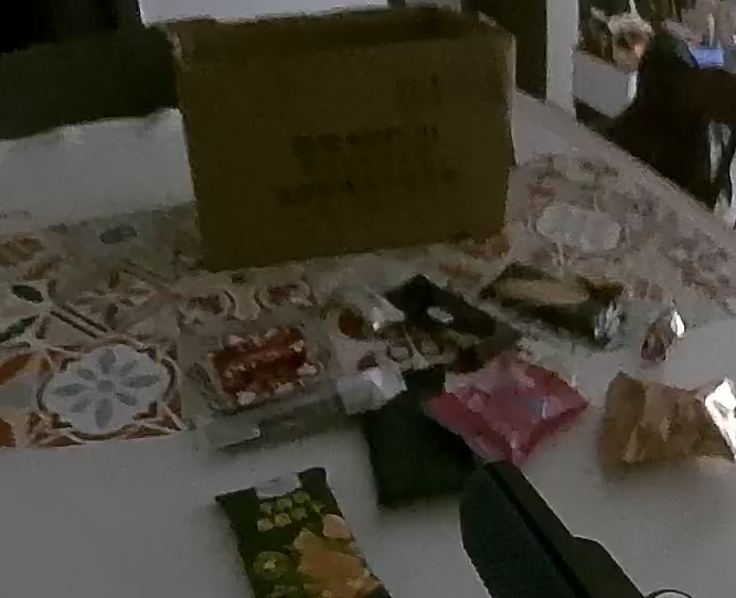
### Of the surface at (497, 433) and the surface at (249, 159), which is a longer way from the camera?
the surface at (249, 159)

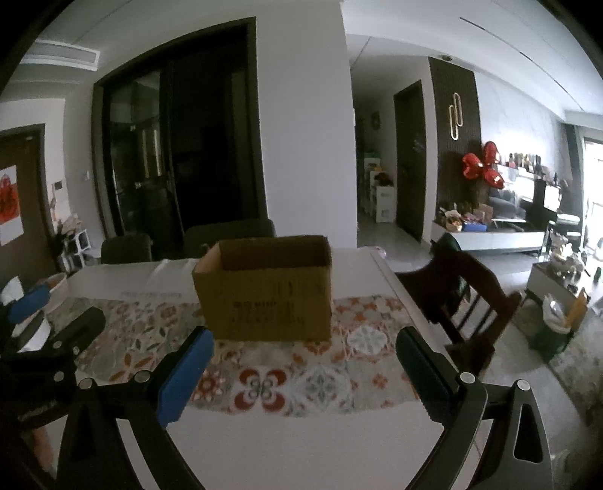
### Of the surface at (194, 110) and the surface at (478, 161), which is a longer way from the camera?
the surface at (478, 161)

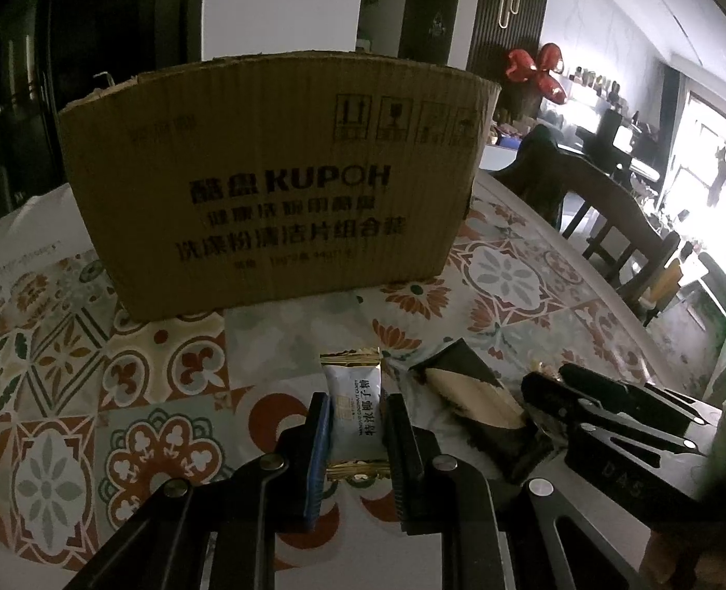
### Of the surface at (111, 297) and the surface at (133, 201), which is a longer way from the camera?
the surface at (111, 297)

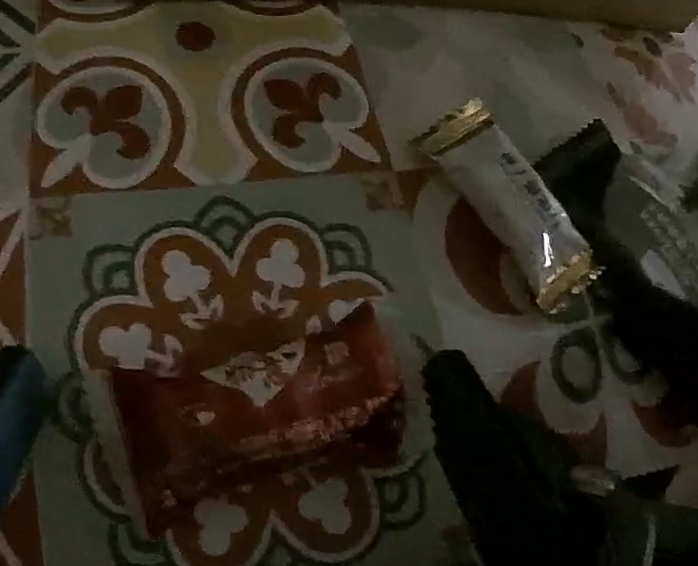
### Of the surface at (361, 407) and the surface at (88, 36), which is a longer way from the camera?
the surface at (88, 36)

